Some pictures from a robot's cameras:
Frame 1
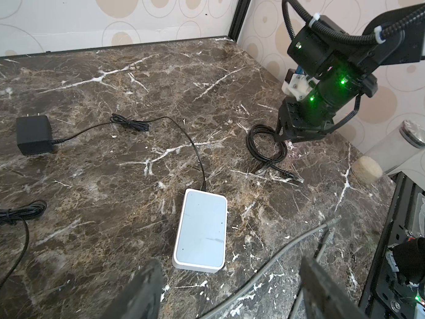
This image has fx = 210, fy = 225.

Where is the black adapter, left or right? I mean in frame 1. left
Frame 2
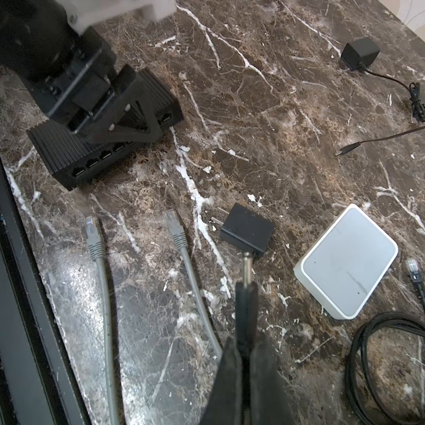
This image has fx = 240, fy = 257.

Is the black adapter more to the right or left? right
